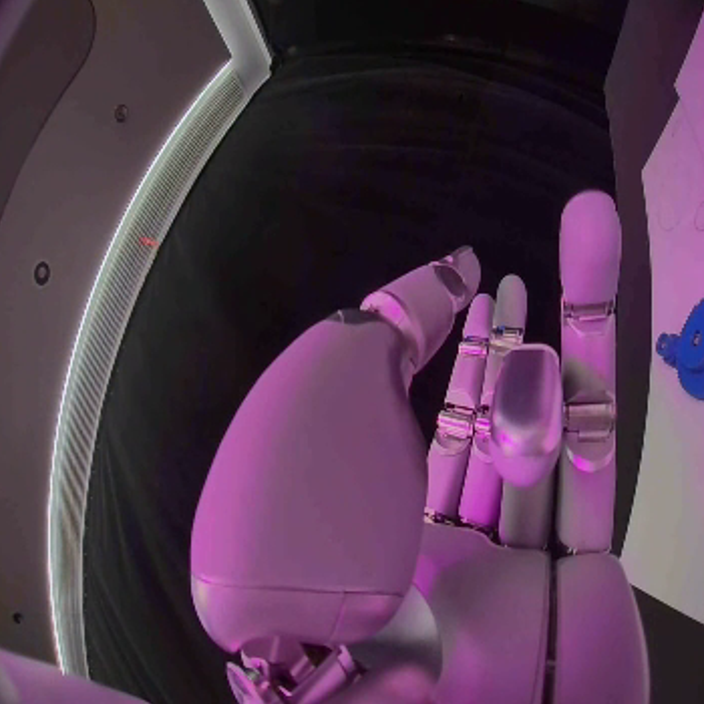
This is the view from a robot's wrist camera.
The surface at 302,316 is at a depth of 74.6 cm.
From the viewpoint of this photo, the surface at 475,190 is 65.8 cm away.
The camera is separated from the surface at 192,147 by 126.4 cm.
